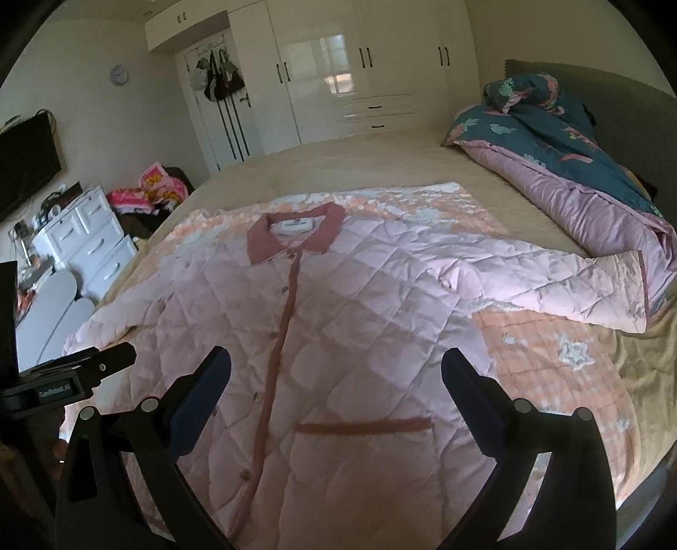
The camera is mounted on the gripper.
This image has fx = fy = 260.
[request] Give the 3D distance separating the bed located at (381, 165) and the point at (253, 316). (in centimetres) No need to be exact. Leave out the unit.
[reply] 81
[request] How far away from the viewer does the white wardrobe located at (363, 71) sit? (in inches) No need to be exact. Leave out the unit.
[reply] 74
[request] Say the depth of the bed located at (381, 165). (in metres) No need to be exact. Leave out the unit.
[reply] 0.95
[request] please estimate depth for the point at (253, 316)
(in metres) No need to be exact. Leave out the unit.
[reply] 0.39
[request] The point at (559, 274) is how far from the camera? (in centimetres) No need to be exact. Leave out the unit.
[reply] 32
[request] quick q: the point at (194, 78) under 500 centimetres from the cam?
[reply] yes
